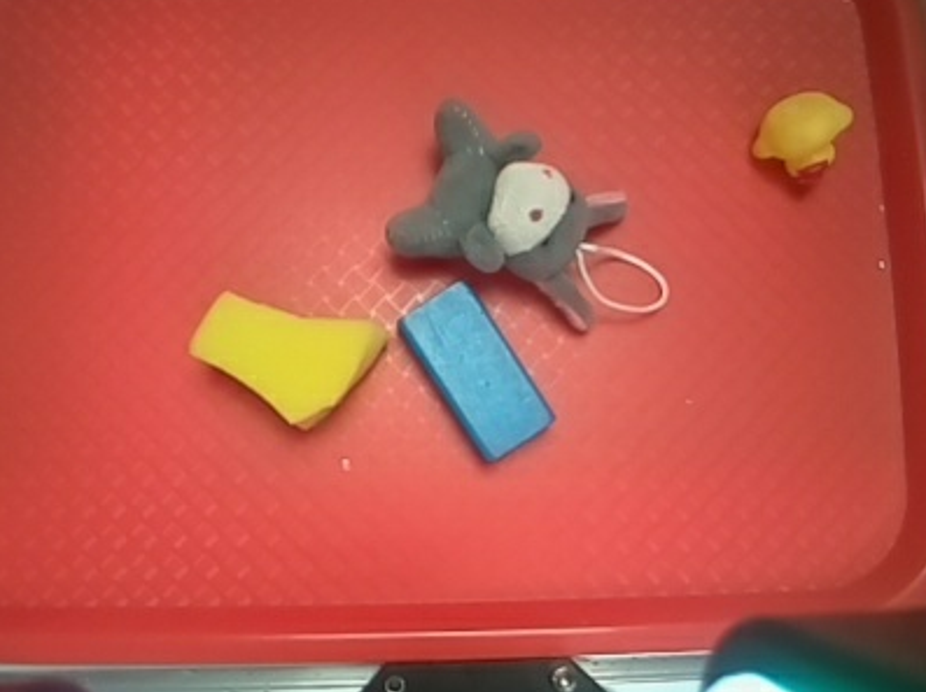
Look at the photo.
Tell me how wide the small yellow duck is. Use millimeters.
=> 29 mm.
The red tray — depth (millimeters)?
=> 281 mm.
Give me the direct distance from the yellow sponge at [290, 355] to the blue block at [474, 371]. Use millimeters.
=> 64 mm.
